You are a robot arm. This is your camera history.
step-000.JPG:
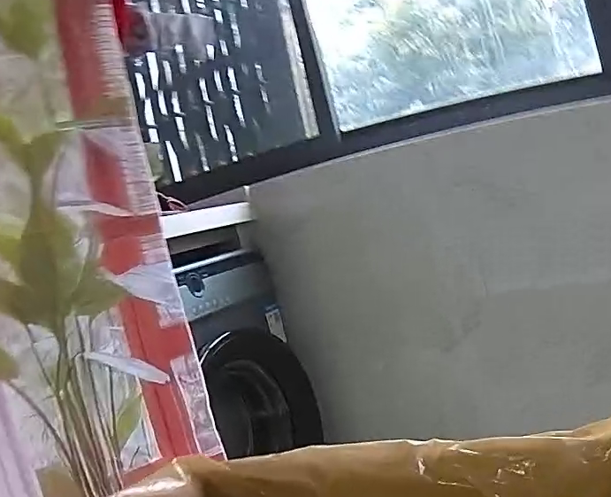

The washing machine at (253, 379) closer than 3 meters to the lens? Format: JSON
{"result": true}

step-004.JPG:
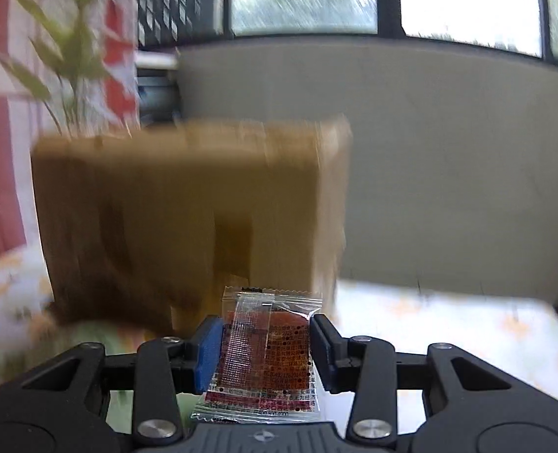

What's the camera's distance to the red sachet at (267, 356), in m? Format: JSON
{"result_m": 0.12}

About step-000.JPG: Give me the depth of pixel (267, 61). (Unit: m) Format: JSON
{"result_m": 1.78}

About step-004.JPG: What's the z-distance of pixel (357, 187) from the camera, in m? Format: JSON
{"result_m": 1.50}

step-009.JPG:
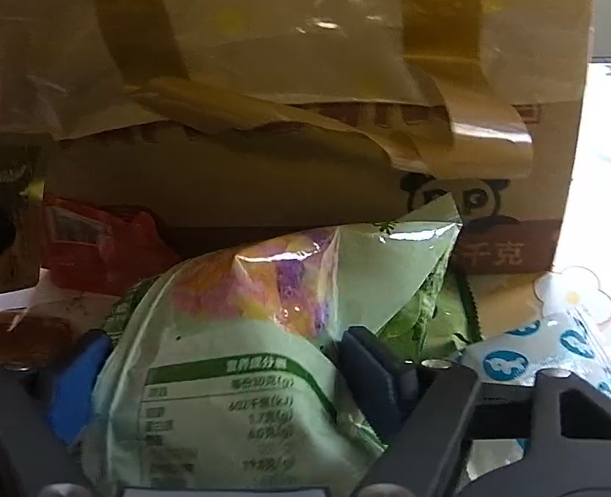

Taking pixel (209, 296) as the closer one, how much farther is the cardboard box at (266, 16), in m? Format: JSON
{"result_m": 0.05}

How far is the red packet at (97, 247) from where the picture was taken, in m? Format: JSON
{"result_m": 0.27}

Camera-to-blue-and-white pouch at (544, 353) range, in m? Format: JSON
{"result_m": 0.19}

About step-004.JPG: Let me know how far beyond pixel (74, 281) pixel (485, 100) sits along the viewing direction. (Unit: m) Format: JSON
{"result_m": 0.91}

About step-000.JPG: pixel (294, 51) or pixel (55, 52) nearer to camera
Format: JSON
{"result": "pixel (55, 52)"}

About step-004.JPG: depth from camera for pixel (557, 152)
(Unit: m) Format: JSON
{"result_m": 1.20}

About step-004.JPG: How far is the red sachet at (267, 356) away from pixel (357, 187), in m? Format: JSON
{"result_m": 1.43}

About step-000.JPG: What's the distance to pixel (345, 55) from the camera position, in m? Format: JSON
{"result_m": 1.65}

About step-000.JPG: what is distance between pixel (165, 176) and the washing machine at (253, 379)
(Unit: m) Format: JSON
{"result_m": 0.79}

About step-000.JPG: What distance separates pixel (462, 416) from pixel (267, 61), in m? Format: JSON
{"result_m": 1.07}

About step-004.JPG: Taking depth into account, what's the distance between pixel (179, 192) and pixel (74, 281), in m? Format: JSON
{"result_m": 0.17}

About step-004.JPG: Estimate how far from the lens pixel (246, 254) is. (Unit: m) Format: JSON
{"result_m": 0.26}

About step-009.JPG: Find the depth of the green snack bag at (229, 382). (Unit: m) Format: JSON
{"result_m": 0.11}

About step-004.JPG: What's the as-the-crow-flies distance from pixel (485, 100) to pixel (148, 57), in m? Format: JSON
{"result_m": 1.36}

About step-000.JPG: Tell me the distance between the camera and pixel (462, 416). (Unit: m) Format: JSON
{"result_m": 1.44}

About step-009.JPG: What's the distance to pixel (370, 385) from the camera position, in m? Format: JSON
{"result_m": 0.11}

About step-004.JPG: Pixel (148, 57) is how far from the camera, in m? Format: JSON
{"result_m": 1.31}

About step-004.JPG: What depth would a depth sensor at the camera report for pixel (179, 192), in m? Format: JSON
{"result_m": 0.26}

